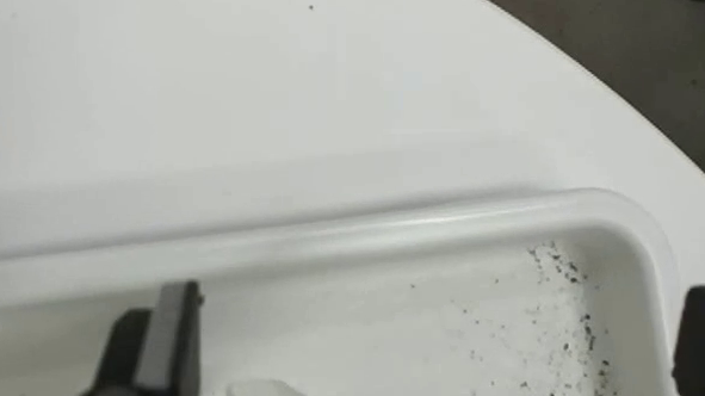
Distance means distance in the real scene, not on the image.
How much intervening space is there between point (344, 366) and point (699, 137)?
1.210 meters

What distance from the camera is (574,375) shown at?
315 mm

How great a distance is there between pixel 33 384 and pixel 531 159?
0.622ft

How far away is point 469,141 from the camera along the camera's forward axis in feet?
1.051

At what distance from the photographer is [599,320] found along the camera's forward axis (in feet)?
1.042

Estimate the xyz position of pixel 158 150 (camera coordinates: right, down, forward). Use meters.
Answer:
(-0.064, -0.015, 0.283)

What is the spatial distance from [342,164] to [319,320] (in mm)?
55

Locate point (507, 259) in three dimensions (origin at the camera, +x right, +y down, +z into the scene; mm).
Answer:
(54, 22, 313)

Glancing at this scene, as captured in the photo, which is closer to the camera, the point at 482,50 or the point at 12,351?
the point at 12,351

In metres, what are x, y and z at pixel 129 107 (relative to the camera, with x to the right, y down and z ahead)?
(-0.073, -0.030, 0.282)

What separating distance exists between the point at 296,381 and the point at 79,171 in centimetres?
9.7

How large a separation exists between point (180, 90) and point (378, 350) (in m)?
0.109

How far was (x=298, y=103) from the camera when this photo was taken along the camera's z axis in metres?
0.301

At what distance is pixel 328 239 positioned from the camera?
270mm

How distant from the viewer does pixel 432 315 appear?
11.84 inches

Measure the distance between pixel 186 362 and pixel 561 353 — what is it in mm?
212

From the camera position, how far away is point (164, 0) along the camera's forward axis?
0.953 ft

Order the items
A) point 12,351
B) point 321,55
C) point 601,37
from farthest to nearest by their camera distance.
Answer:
point 601,37
point 321,55
point 12,351

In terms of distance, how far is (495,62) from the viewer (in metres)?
0.329

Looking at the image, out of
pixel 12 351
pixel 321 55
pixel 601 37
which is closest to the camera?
pixel 12 351

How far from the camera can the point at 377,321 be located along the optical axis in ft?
0.964

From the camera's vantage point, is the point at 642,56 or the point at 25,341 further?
the point at 642,56
